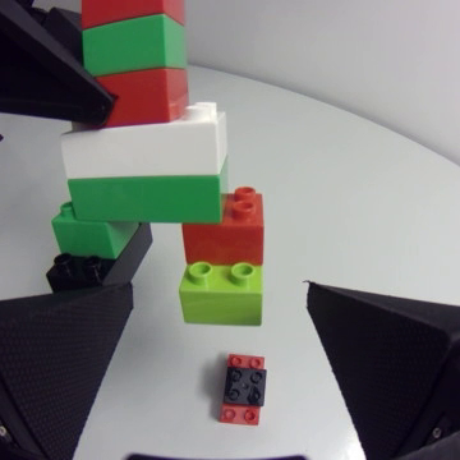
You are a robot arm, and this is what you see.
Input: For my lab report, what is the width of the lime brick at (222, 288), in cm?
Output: ~3.1 cm.
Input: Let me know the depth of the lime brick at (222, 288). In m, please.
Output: ~0.109 m.
